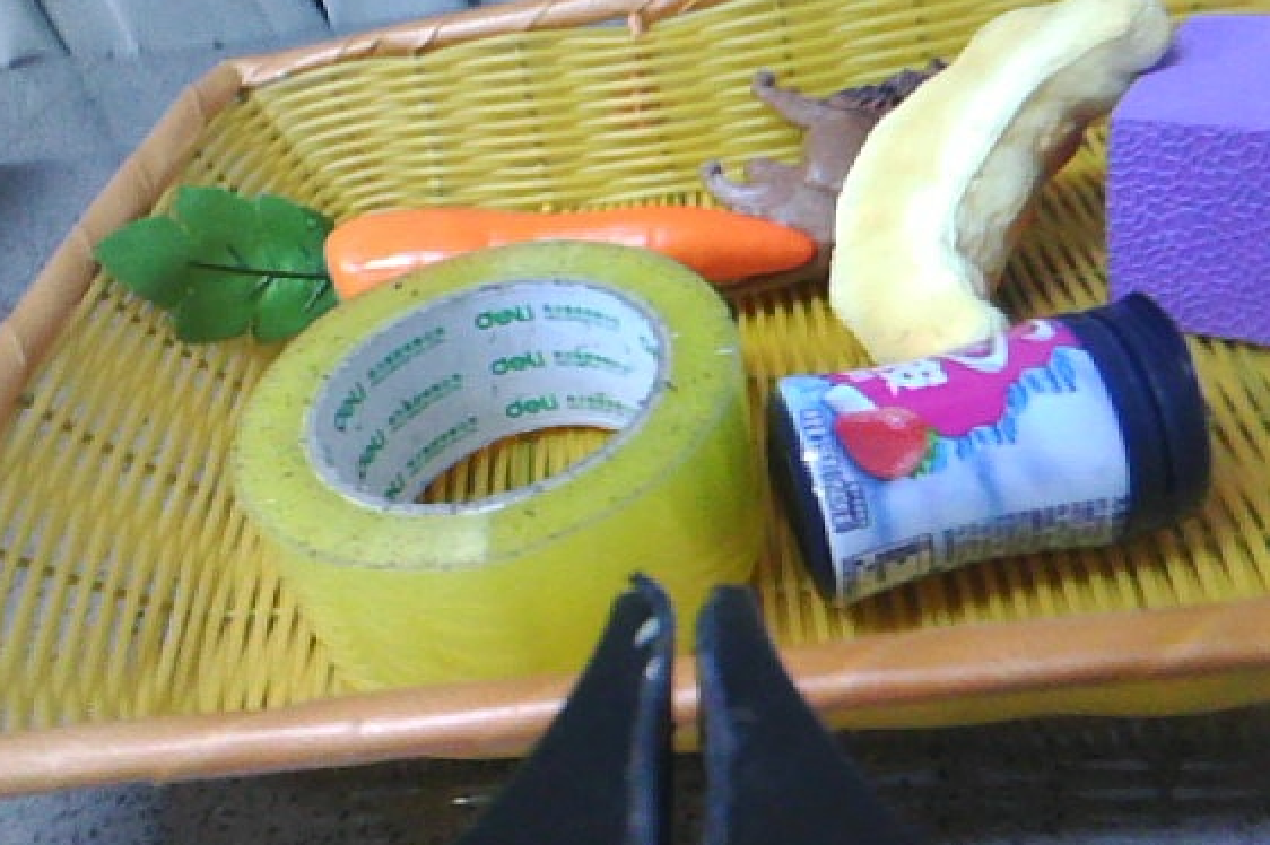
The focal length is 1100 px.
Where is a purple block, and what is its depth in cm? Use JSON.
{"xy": [1244, 154], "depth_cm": 25.2}
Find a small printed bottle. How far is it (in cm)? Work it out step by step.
Pixel: (1054, 434)
Endpoints: (788, 498), (1203, 399)
Apparent size = sqrt((1203 - 788)**2 + (498 - 399)**2) = 427 px
Real size ~ 8.3 cm
Depth = focal length * real size / apparent size = 1100 * 8.3 / 427 = 21.4 cm
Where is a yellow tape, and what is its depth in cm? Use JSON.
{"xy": [496, 344], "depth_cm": 28.4}
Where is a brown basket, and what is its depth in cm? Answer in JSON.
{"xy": [125, 640], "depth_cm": 24.9}
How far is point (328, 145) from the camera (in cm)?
39.6
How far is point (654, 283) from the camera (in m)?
0.262
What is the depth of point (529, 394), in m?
0.294
